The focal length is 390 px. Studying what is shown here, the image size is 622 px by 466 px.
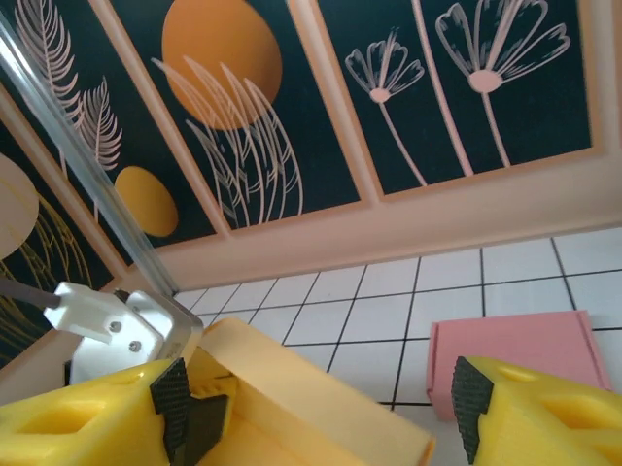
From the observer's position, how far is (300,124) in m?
0.661

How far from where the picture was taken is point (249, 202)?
30.95 inches

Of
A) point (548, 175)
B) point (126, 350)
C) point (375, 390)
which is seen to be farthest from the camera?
point (548, 175)

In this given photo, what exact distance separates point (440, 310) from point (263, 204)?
0.403 metres

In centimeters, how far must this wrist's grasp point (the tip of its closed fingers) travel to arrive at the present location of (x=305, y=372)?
14.5

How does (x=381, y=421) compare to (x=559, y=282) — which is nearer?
(x=381, y=421)

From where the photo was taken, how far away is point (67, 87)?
2.605 ft

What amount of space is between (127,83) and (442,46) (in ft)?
1.899

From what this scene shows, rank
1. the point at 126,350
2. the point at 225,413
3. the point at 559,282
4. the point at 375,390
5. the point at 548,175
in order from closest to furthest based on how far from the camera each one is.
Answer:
the point at 126,350, the point at 225,413, the point at 375,390, the point at 559,282, the point at 548,175

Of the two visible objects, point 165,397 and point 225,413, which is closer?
point 165,397

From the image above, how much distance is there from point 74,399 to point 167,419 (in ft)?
0.067

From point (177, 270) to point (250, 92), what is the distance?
20.12 inches

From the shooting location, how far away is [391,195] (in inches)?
26.45

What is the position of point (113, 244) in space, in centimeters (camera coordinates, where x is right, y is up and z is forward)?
(-47.1, -1.7, 91.1)

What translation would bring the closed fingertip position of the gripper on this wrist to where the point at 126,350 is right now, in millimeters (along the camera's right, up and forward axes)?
(-95, -23, 99)

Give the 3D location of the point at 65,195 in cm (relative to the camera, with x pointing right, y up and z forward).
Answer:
(-53.4, 9.0, 82.9)

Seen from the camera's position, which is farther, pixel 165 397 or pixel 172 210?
pixel 172 210

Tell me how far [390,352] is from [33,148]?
810 millimetres

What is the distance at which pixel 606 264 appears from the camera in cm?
48.6

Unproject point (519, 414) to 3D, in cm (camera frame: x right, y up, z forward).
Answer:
(3.6, -3.0, 6.5)

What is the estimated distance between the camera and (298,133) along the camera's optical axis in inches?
26.43

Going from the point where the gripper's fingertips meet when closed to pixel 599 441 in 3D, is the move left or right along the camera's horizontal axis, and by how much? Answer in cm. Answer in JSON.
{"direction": "right", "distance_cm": 4.1}

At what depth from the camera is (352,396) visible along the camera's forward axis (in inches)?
8.55

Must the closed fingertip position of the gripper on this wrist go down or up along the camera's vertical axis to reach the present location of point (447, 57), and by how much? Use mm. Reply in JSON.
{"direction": "up", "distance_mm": 287}

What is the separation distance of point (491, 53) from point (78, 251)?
86.6cm

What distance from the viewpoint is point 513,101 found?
1.758 ft

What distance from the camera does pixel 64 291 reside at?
0.631 ft
